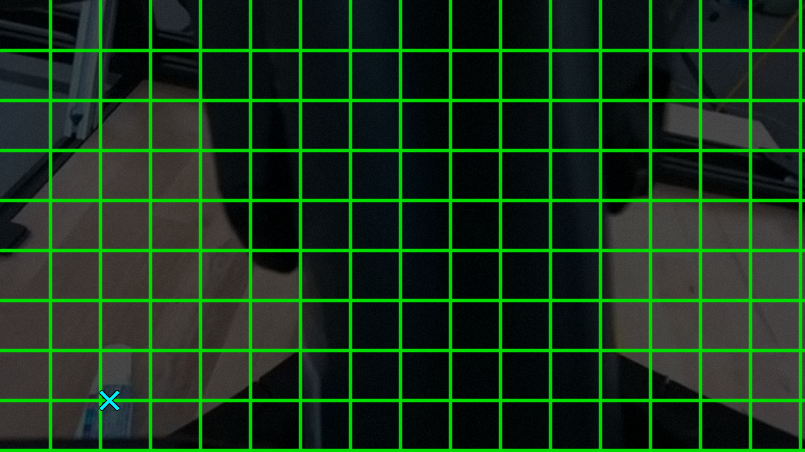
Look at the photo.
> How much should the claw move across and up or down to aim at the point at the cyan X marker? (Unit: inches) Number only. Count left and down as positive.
6.5, 4.3
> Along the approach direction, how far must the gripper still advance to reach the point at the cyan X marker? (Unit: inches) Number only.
4.9
